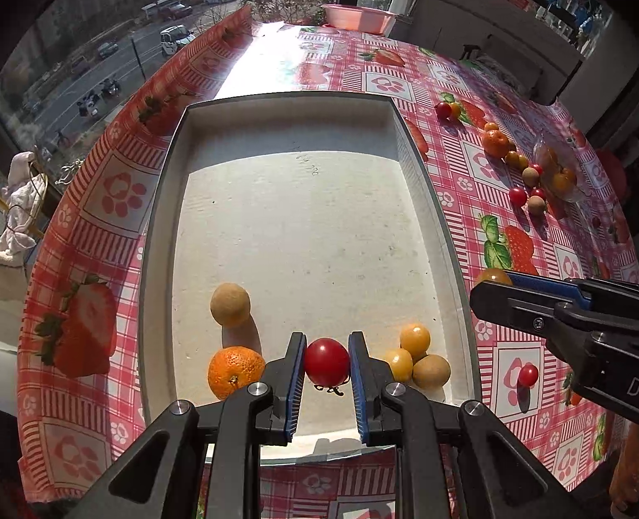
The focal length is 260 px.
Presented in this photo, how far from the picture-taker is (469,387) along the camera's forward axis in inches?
5.39

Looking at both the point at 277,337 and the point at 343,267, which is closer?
the point at 277,337

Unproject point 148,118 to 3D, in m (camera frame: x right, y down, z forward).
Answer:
(-0.184, -0.154, 0.203)

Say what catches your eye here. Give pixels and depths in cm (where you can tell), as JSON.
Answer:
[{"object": "glossy red-and-white checked oilcloth", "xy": [463, 205], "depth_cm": 22.2}, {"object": "pink plastic basin", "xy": [359, 18]}]

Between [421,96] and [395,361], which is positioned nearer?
[395,361]

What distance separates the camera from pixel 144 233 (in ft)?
0.60

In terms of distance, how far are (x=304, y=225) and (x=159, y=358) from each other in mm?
142

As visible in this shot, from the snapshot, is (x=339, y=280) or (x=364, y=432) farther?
(x=339, y=280)

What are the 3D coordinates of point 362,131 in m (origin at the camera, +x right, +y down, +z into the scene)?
(0.043, -0.131, 0.239)

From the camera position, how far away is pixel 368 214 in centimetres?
20.2

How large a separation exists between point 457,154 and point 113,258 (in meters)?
0.36

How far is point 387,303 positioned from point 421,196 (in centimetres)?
9.2

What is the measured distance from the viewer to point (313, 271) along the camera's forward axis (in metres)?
0.18

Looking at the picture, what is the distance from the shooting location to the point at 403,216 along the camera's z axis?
0.20 m

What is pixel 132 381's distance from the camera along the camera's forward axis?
13.9cm

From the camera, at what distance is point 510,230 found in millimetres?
219

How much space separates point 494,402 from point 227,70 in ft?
1.64

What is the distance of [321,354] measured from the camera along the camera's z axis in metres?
0.11
